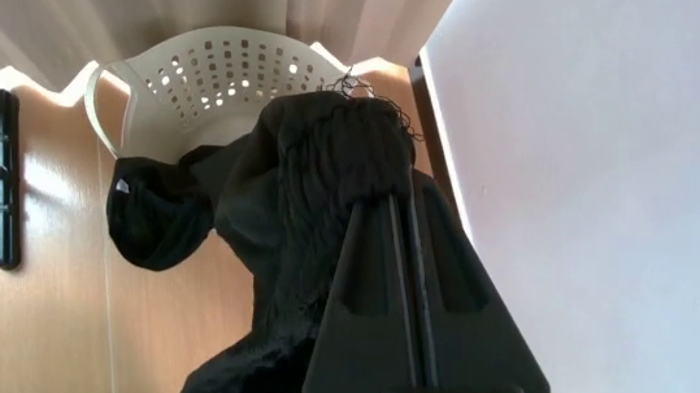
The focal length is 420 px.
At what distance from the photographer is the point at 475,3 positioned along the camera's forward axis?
29.14 inches

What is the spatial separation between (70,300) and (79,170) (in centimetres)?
27.1

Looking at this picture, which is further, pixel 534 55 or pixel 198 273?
pixel 198 273

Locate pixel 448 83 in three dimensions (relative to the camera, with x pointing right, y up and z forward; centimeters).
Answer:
(20.9, 23.8, 87.5)

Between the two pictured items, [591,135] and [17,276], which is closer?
[591,135]

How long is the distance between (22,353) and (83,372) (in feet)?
0.375

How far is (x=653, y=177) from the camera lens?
491 mm

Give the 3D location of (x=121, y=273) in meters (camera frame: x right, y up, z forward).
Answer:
(-0.464, -0.156, 0.866)

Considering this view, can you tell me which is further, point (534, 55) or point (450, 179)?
point (450, 179)

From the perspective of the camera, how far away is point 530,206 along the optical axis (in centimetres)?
71.2

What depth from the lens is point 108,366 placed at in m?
0.811

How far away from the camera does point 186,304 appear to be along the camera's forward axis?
0.872 m

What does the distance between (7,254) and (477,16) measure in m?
1.000

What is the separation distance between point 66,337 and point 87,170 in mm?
341

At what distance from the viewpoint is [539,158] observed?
25.99 inches

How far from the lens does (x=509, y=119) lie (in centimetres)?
71.0

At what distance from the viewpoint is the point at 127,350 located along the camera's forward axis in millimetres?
827

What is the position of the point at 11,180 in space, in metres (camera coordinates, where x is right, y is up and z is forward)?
(-0.690, 0.032, 0.872)

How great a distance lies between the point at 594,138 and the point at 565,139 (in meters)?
0.048

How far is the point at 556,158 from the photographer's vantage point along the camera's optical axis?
62.4 cm

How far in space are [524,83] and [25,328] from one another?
100.1 cm
